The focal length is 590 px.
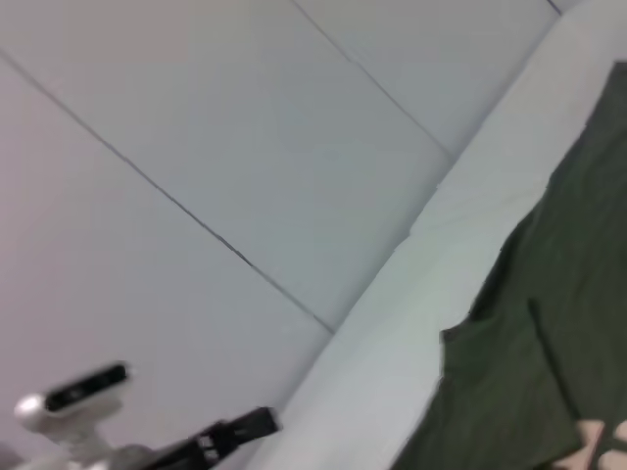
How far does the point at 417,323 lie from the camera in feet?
2.280

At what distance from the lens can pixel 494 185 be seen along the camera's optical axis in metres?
0.809

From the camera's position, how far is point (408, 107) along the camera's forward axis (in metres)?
1.058

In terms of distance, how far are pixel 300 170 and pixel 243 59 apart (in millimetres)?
200

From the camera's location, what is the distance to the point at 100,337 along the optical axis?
845mm

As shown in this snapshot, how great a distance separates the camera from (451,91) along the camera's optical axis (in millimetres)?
1092

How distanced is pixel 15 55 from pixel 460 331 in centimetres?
72.0

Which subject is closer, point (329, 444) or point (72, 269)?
point (329, 444)

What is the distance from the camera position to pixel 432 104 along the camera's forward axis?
1.076 metres

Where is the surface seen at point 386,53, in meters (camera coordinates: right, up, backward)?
(0.118, 0.325, -1.052)

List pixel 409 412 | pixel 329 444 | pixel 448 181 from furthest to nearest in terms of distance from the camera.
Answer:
pixel 448 181 > pixel 329 444 > pixel 409 412

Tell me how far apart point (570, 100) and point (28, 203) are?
0.752 meters

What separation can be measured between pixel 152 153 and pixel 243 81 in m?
0.188

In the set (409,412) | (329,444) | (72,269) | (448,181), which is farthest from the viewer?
(448,181)

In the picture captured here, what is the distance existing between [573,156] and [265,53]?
534mm

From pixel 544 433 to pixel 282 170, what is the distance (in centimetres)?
65.8

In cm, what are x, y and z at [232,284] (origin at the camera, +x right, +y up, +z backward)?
(-13.4, -7.3, -91.6)

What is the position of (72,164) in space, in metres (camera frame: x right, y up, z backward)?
(-0.354, 0.105, -0.859)

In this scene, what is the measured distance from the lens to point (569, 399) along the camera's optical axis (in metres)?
0.391

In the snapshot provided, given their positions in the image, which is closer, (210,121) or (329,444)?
(329,444)

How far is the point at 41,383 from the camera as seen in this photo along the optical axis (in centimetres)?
81.4

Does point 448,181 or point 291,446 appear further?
point 448,181

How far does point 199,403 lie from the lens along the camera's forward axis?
87.5 cm
